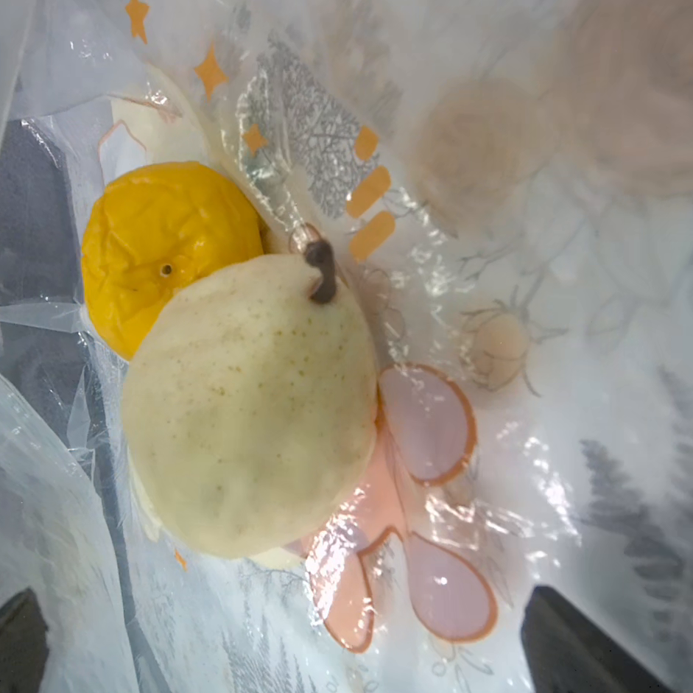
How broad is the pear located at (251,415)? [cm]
7 cm
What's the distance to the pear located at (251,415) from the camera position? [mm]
124 mm
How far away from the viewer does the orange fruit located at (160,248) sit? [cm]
17 cm
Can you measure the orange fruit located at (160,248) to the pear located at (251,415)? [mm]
71 mm
